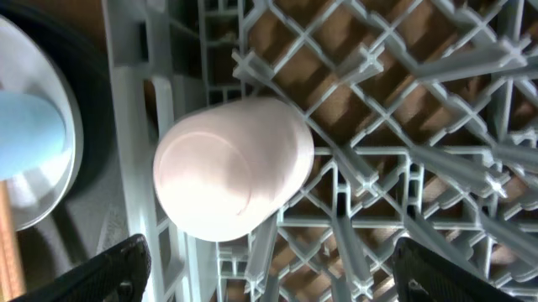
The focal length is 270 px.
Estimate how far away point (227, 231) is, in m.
0.119
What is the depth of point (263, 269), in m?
0.140
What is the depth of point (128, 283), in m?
0.082
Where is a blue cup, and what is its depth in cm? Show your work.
Location: (32, 128)
Endpoints: (32, 96), (32, 168)
Span in the image = 168 - 96 = 72 px
Real span ≈ 5.6 cm
Distance from the camera = focal length × real span / span in the image = 270 × 5.6 / 72 = 21.0 cm
